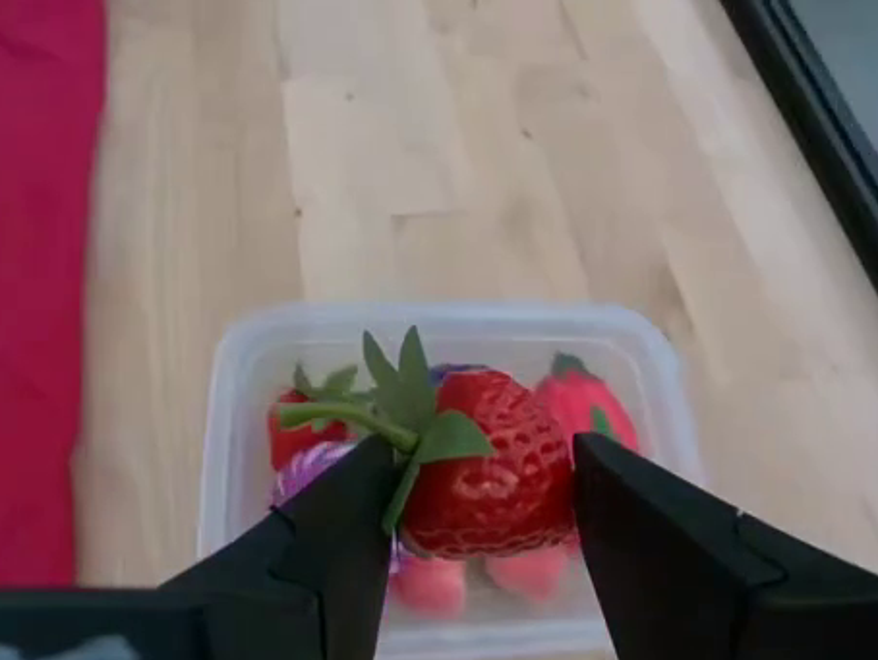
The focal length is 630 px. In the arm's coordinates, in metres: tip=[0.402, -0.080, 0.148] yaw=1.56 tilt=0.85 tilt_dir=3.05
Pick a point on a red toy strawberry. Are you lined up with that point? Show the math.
Red toy strawberry: pixel (486, 492)
Where the gripper would land if lowered straight down: (482, 458)
Error right in the image: about -0.003 m
Error up in the image: about -0.010 m
Image right, in the arm's axes = (cos(yaw), sin(yaw)) = (cos(1.56), sin(1.56)) = (0.011, 1.000)
Image up, in the arm's axes = (-sin(yaw), cos(yaw)) = (-1.000, 0.011)
Move = error right * image right + error up * image up = -0.003 * (0.011, 1.000) + (-0.010) * (-1.000, 0.011) = (0.010, -0.003) m
Goal = tip + move = (0.402, -0.080) + (0.010, -0.003) = (0.412, -0.083) m
Distance to move = sqrt(0.010^2 + (-0.003)^2) = 0.010 m
Lined up (within 0.02 m)? 0.010 < 0.02, so yes
